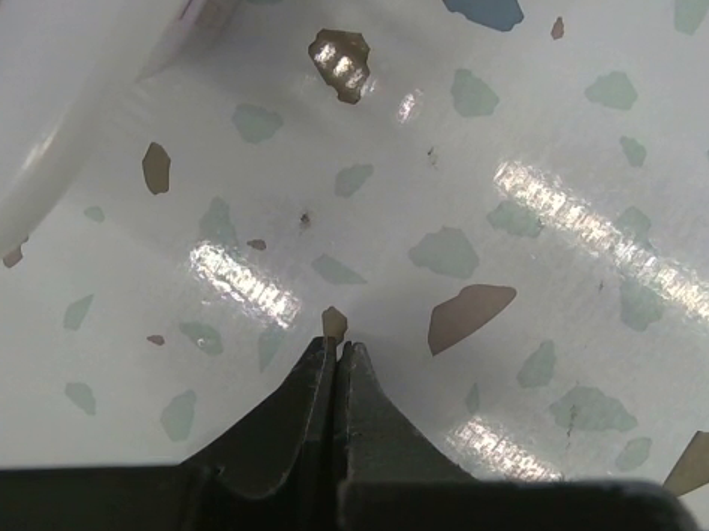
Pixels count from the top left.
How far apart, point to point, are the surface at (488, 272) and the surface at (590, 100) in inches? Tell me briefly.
Somewhere around 2.0 in.
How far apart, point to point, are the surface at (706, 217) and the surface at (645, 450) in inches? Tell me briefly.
Somewhere around 2.5 in.
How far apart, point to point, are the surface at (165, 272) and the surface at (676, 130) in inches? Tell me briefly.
Somewhere around 5.5 in.
